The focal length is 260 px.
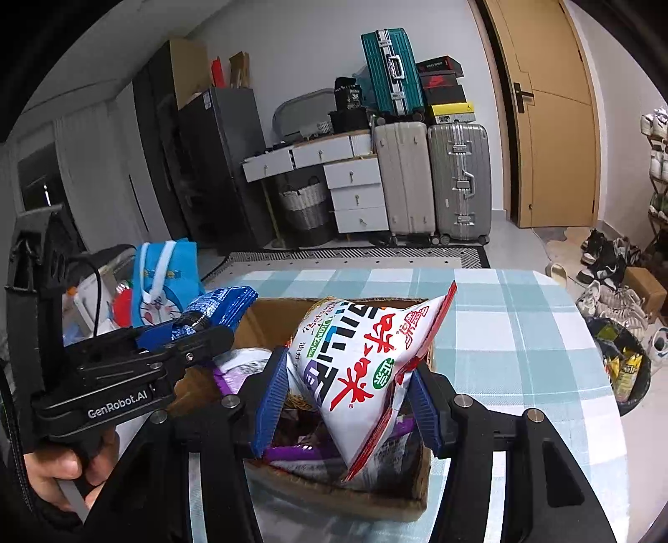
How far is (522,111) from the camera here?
48.04 inches

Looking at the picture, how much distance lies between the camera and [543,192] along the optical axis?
1.511 metres

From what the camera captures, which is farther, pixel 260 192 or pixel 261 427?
pixel 260 192

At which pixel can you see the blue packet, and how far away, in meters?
(221, 307), 0.199 meters

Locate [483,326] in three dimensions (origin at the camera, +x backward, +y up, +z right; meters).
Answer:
(-0.330, -0.054, 0.199)

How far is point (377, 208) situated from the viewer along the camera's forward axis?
1.738m

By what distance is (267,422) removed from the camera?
0.245 ft

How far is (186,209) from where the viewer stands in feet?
7.417

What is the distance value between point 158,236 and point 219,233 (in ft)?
3.966

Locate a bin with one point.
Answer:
(626, 368)

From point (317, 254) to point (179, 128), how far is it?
1.895 m

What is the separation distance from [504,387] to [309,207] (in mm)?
1868

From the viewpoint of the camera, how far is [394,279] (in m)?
0.482

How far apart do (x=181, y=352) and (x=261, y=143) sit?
7.955 ft

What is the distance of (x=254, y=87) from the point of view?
1.765m

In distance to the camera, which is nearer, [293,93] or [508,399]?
[508,399]

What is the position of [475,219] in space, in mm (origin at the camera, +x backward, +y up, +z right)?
(-1516, 472, 871)

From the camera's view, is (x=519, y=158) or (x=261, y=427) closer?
(x=261, y=427)

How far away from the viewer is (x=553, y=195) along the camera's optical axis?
58.52 inches
